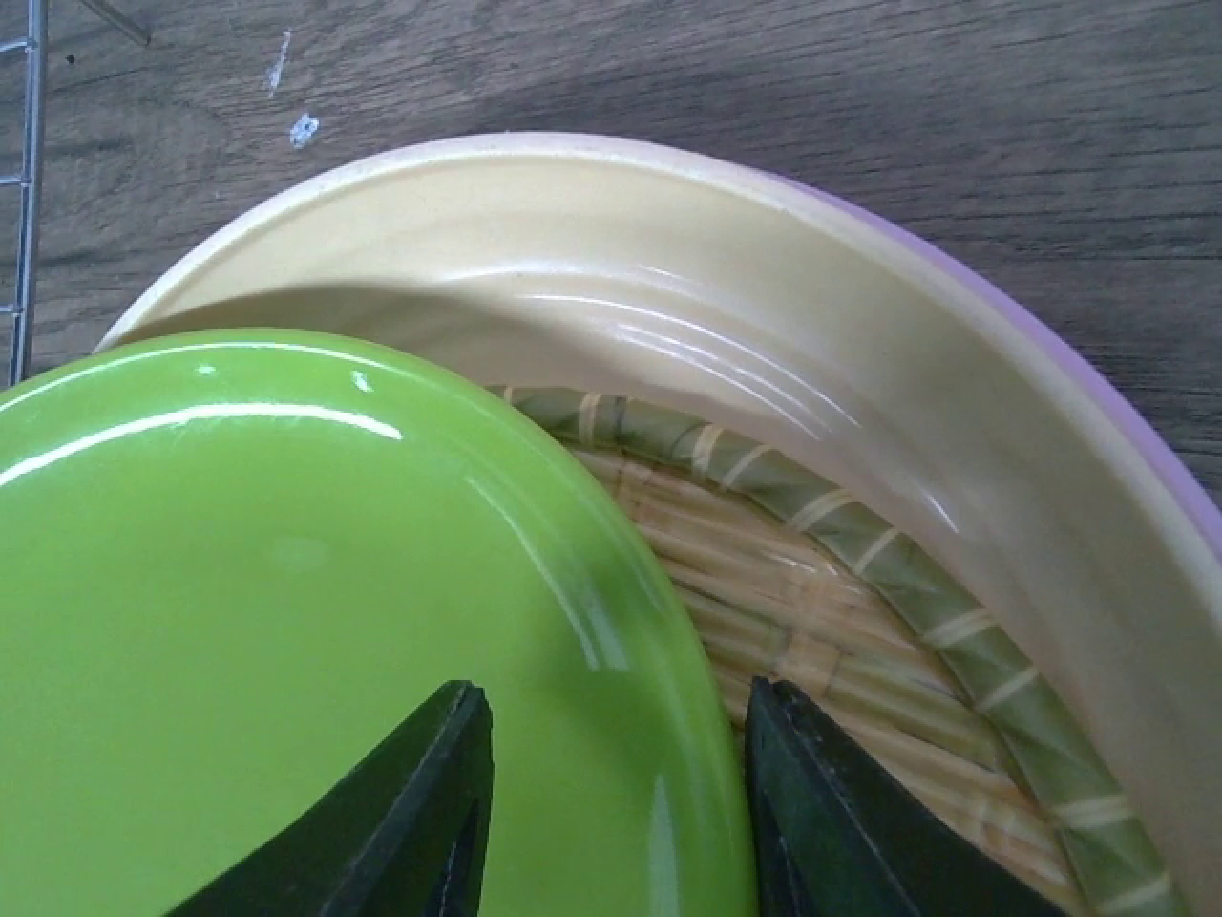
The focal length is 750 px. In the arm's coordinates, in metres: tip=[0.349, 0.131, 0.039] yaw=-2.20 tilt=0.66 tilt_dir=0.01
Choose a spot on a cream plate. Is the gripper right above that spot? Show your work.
Cream plate: at (631, 251)
Spot straight below the gripper: (619, 727)
Offset right in the picture ≈ 0.001 m
Offset up in the picture ≈ 0.064 m
Picture right, in the arm's axes = (cos(yaw), sin(yaw)) = (cos(-2.20), sin(-2.20)) = (-0.589, -0.808)
Picture up, in the arm's axes = (-sin(yaw), cos(yaw)) = (0.808, -0.589)
Move = offset right * picture right + offset up * picture up = 0.001 * (-0.589, -0.808) + 0.064 * (0.808, -0.589) = (0.051, -0.039) m
Target = tip + move = (0.349, 0.131) + (0.051, -0.039) = (0.400, 0.092) m
Distance to move = sqrt(0.051^2 + (-0.039)^2) = 0.064 m
Lined up (within 0.02 m)? 0.064 >= 0.02, so no
